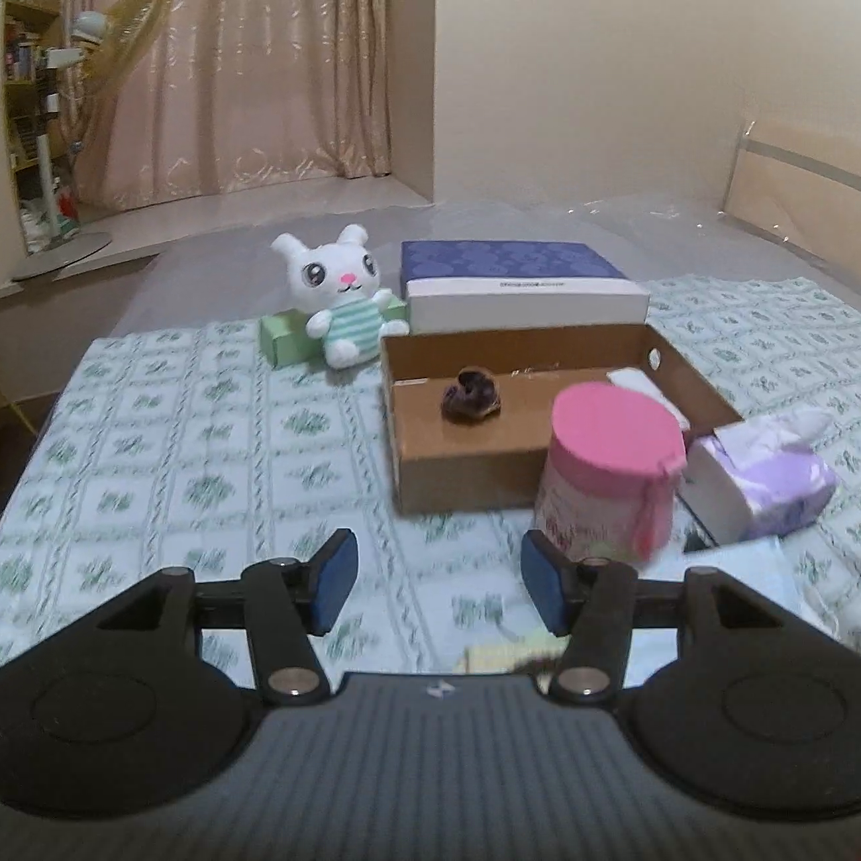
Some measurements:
1. Sweeping across the picture rightward, which of the dark purple scrunchie or the purple tissue pack gets touched first?
the dark purple scrunchie
2. If the photo were rotated 180 degrees, would the dark purple scrunchie be to the right or left of the purple tissue pack?
right
3. If the small green box at (284, 338) gets towed away from the middle of the image, which side goes first, left or right?
left
